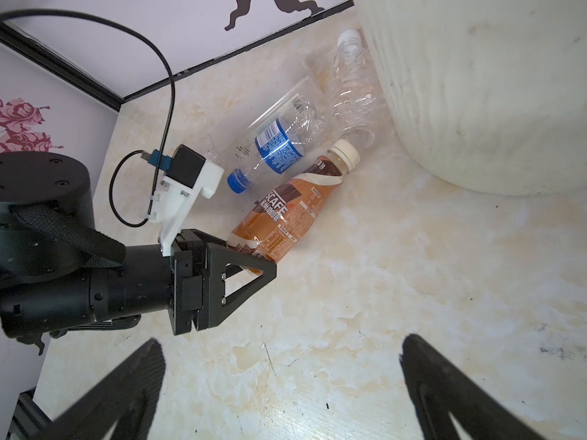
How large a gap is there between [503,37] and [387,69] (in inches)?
3.06

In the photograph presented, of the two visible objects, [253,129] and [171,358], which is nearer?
[253,129]

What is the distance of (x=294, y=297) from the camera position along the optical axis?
0.307 metres

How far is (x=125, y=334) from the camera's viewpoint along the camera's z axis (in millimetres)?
436

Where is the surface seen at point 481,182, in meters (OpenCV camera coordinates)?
(0.162, -0.031, 0.221)

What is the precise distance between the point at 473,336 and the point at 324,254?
0.152 meters

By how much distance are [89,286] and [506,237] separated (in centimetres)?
34.5

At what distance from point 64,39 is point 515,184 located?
2.814 ft

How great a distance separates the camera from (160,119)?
552mm

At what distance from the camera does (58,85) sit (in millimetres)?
594

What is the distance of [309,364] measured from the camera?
11.12 inches

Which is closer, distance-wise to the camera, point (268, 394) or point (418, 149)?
point (418, 149)

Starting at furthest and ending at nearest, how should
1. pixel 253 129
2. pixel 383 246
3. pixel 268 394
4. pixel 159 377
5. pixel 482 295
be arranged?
pixel 253 129 → pixel 268 394 → pixel 383 246 → pixel 482 295 → pixel 159 377

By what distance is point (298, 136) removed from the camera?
0.992 ft

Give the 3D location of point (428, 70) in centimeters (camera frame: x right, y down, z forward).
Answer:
(7.1, -7.4, 13.0)

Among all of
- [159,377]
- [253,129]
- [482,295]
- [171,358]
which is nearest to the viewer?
[159,377]

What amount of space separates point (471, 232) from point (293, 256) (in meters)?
0.190

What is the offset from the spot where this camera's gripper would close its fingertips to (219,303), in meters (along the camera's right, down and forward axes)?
(-0.059, 0.021, 0.120)

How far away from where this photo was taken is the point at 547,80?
10.3 cm

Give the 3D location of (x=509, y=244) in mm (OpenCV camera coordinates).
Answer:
(189, 20, 228)

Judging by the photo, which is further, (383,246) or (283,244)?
(383,246)

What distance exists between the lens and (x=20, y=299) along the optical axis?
158 millimetres

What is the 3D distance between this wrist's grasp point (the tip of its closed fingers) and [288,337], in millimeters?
220

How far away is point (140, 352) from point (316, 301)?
0.229 metres

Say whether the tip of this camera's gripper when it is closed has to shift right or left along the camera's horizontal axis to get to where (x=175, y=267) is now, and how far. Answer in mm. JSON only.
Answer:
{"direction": "left", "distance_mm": 88}

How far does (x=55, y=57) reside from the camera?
0.566 metres

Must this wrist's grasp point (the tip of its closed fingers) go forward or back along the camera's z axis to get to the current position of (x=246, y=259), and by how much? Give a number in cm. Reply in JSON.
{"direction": "forward", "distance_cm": 13.5}
